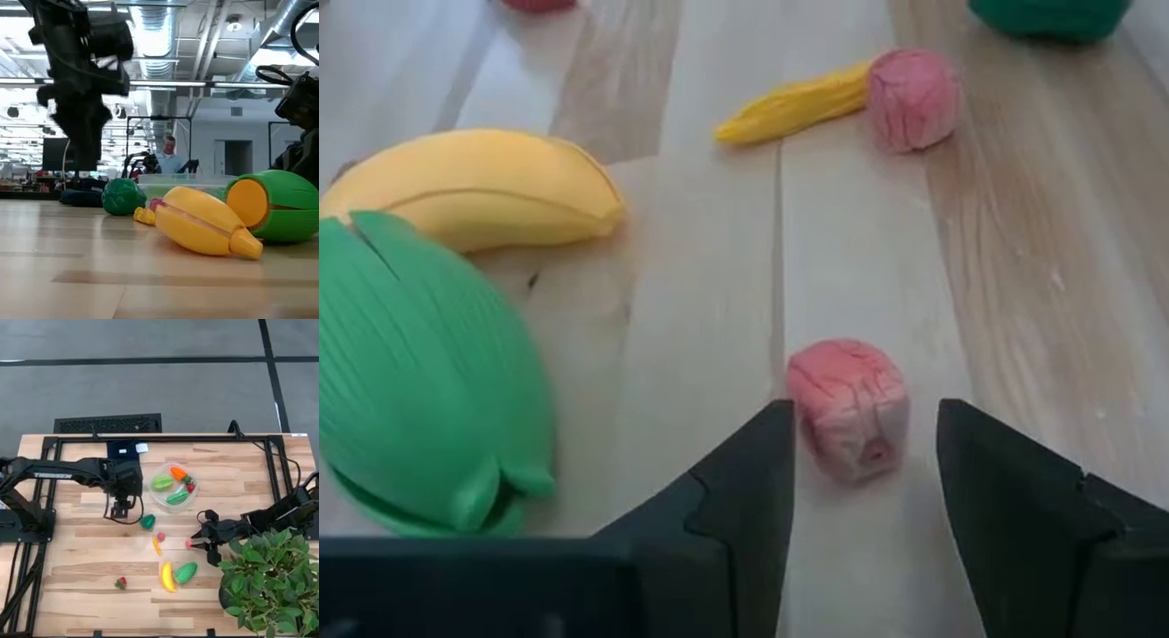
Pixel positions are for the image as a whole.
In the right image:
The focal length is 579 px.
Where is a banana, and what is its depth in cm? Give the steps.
Location: (475, 187)
Edge pixels: (460, 132), (471, 252)
Size in pixels = √((471 − 460)² + (252 − 132)²) = 121 px
Actual size ≈ 3.4 cm
Distance from the camera = focal length × actual size ÷ size in pixels = 579 × 3.4 ÷ 121 = 16.3 cm
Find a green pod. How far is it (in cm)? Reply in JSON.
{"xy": [404, 372], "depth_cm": 11.3}
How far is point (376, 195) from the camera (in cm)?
16.0
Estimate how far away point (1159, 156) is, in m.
0.164
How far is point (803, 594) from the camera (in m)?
0.116
